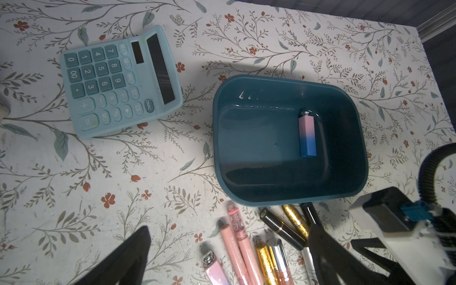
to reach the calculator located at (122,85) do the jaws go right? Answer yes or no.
no
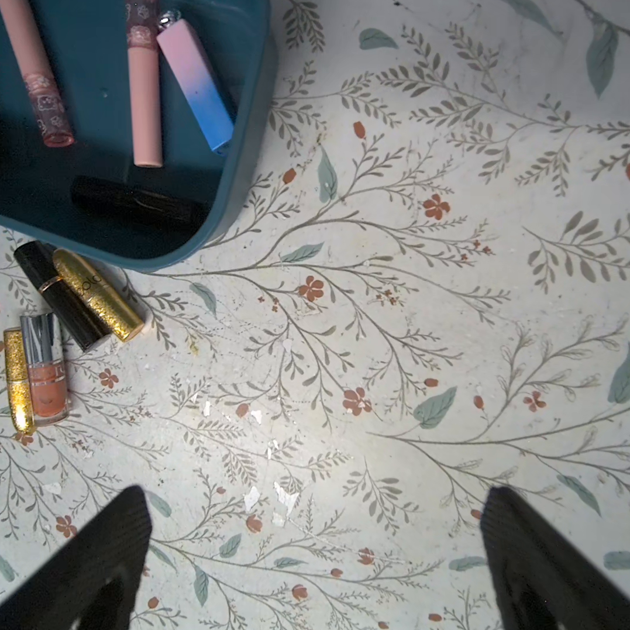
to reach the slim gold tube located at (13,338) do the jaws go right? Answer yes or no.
no
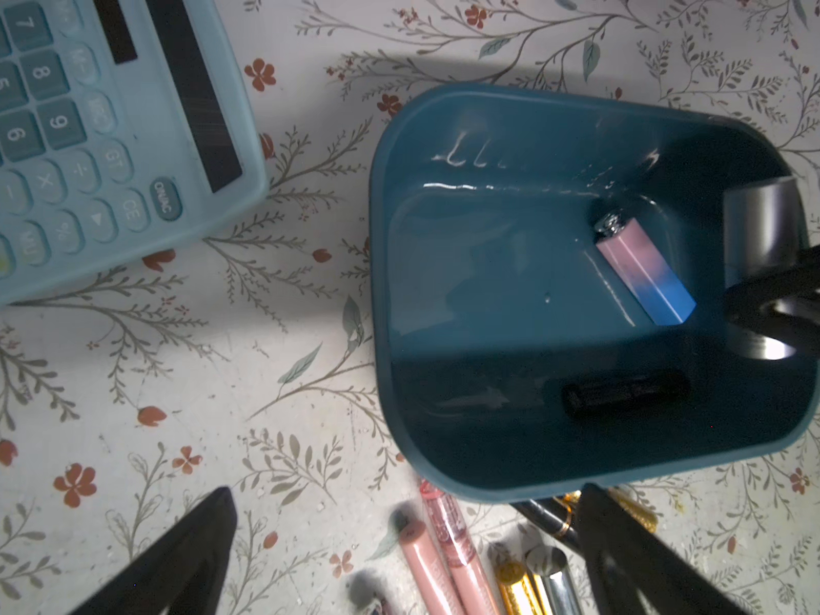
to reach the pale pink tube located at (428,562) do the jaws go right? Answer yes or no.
yes
